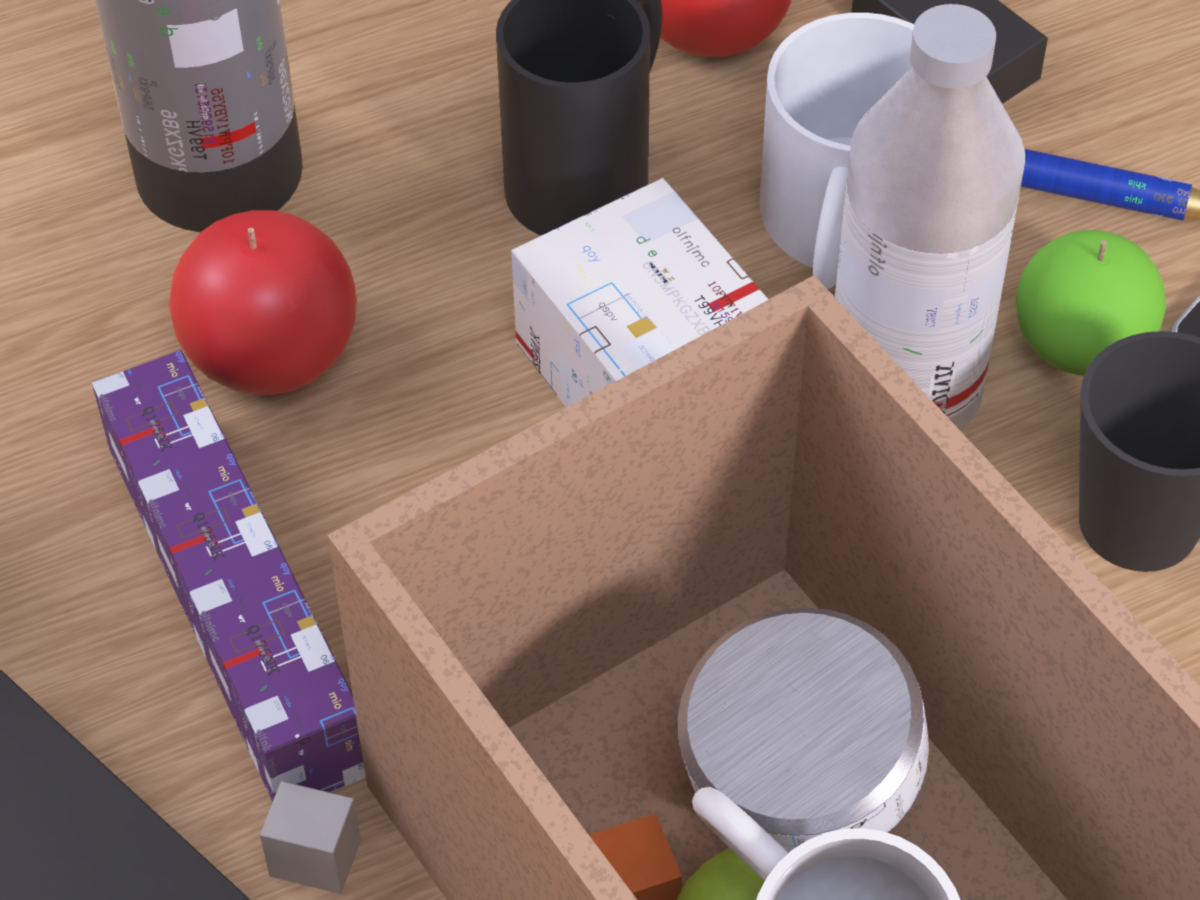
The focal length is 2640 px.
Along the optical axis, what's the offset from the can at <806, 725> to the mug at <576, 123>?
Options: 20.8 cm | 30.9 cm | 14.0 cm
20.8 cm
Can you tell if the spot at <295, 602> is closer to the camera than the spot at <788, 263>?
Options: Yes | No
Yes
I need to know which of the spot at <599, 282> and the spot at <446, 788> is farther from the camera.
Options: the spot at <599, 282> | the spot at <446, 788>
the spot at <599, 282>
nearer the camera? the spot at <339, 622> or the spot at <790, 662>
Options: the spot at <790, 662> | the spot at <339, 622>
the spot at <790, 662>
